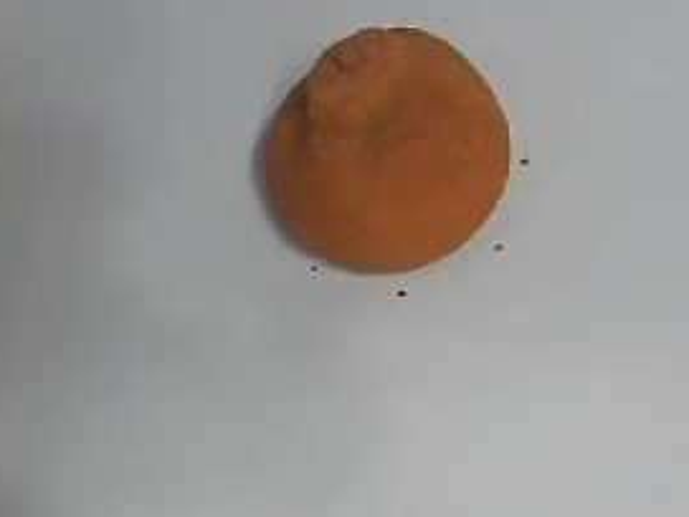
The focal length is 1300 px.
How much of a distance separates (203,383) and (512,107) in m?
0.138

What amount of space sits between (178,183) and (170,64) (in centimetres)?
4.6

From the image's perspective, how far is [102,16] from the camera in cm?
47.7

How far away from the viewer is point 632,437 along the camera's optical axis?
0.391 m

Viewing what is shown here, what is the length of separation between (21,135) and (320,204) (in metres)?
0.115

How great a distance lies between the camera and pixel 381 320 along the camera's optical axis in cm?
41.8

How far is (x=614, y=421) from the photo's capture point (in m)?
0.394

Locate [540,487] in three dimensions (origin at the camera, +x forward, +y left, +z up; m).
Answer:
(0.390, -0.060, -0.070)

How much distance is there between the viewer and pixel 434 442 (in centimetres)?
40.1

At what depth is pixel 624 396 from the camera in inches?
15.62

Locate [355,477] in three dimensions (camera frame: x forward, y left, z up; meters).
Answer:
(0.401, -0.003, -0.068)

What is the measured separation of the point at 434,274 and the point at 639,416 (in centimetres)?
8.1

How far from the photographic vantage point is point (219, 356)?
42.3 cm

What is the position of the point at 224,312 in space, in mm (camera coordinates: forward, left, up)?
(428, 39, -18)

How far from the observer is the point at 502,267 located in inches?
16.47

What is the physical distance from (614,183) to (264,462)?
145 mm

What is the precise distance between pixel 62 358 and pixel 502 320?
145mm

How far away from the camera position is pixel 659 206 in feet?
1.368
